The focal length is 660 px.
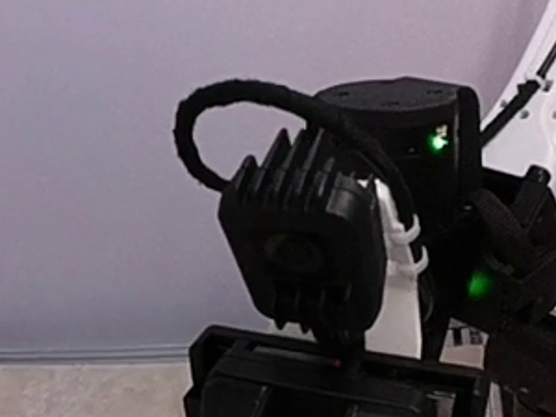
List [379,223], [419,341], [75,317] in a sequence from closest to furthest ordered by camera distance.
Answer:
[379,223]
[419,341]
[75,317]

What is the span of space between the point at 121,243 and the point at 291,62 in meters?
0.286

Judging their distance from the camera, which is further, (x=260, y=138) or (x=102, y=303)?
(x=102, y=303)

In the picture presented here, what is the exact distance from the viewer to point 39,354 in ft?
2.663

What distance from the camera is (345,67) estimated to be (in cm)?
58.9

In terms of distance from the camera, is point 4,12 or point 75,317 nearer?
point 4,12

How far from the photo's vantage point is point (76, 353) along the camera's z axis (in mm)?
810

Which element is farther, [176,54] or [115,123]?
[115,123]

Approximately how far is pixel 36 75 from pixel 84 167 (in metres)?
0.113

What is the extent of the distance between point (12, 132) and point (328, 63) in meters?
0.347

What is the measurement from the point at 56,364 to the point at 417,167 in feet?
2.043

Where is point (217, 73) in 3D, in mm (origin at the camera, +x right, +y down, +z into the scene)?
(-55, -127, 607)

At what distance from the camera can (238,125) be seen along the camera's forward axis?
63.3 cm

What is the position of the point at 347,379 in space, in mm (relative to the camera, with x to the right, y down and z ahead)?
(22, 51, 193)

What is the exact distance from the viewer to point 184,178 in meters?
0.668

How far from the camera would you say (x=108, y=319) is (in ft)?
2.556

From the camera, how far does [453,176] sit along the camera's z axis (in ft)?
0.821

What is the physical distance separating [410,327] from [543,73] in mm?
198

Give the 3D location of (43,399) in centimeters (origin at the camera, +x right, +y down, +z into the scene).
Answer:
(-25.7, 21.3, 67.3)

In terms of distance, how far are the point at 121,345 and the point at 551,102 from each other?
63.0 centimetres

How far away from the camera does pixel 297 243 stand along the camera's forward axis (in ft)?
0.519

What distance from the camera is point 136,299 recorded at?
757mm

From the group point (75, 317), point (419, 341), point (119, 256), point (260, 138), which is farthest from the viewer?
point (75, 317)
